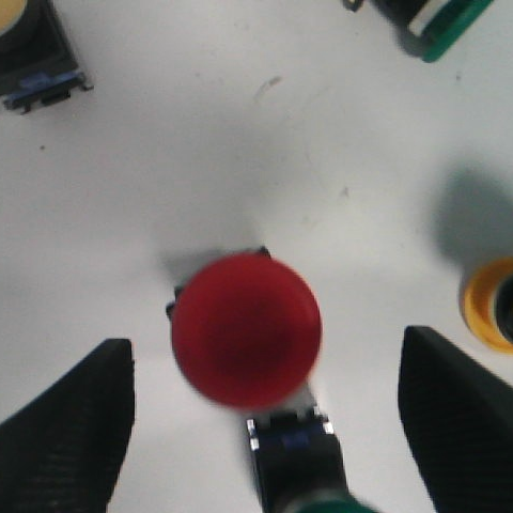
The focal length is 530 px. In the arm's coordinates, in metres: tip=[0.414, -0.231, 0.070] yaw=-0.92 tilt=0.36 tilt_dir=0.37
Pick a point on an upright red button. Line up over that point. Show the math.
Upright red button: at (245, 329)
Going straight down, the gripper lands at: (264, 361)
Offset right in the picture ≈ -0.004 m
Offset up in the picture ≈ 0.008 m
Picture right, in the arm's axes = (cos(yaw), sin(yaw)) = (cos(-0.92), sin(-0.92)) = (0.606, -0.796)
Picture up, in the arm's axes = (-sin(yaw), cos(yaw)) = (0.796, 0.606)
Move = offset right × picture right + offset up × picture up = -0.004 × (0.606, -0.796) + 0.008 × (0.796, 0.606) = (0.004, 0.008) m
New position = tip + move = (0.414, -0.231) + (0.004, 0.008) = (0.418, -0.223) m
Length of the move = √(0.004² + 0.008²) = 0.009 m
Lined up already (within 0.02 m)? 0.009 < 0.02, so yes
